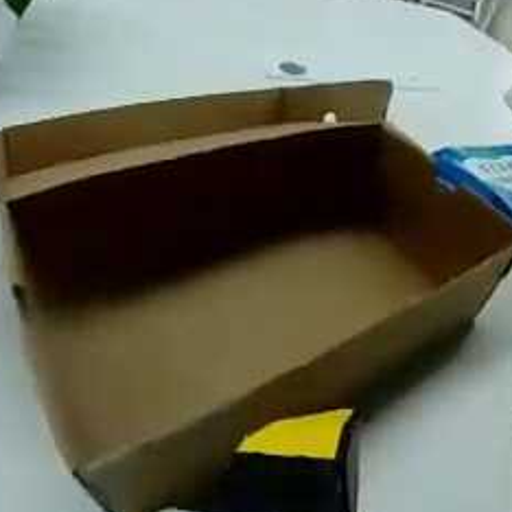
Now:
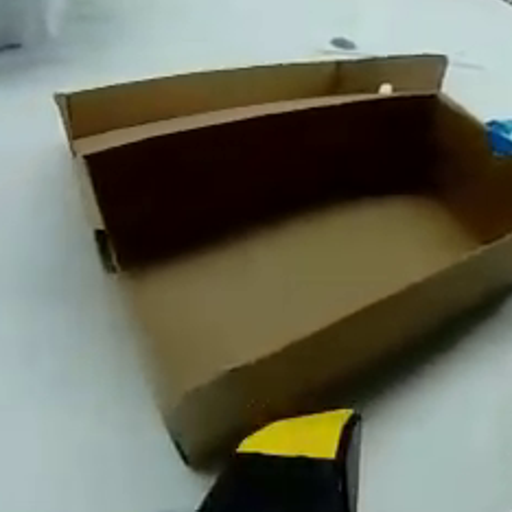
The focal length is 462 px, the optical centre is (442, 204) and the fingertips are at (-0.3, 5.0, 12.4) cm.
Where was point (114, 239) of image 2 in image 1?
[33, 295]
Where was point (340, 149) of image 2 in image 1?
[278, 186]
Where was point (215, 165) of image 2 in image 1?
[142, 208]
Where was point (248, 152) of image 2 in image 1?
[177, 192]
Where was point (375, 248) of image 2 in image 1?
[317, 290]
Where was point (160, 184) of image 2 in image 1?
[86, 231]
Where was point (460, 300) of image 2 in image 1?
[407, 347]
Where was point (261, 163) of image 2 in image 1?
[192, 203]
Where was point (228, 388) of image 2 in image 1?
[152, 457]
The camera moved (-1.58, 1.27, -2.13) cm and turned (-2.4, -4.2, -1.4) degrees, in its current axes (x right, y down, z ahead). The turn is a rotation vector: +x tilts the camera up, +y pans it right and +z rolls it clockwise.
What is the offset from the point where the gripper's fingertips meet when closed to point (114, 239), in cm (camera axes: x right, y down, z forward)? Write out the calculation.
In image 1: (33, 295)
Lens distortion: too large to triangulate
Depth ≈ 24.6 cm
Right of the camera ≈ -21.5 cm
Down from the camera ≈ 2.3 cm
Offset = (right, down, depth) − fingertips = (-21.5, 2.3, 24.6) − (-0.3, 5.0, 12.4) = (-21.2, -2.7, 12.2) cm
If I closed now, would that point be between the fingertips? no
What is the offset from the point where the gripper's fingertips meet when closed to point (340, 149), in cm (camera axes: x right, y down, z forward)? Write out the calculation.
In image 1: (278, 186)
Lens distortion: too large to triangulate
Depth ≈ 35.1 cm
Right of the camera ≈ -8.0 cm
Down from the camera ≈ -4.3 cm
Offset = (right, down, depth) − fingertips = (-8.0, -4.3, 35.1) − (-0.3, 5.0, 12.4) = (-7.7, -9.3, 22.7) cm
If I closed now, would that point be between the fingertips? no
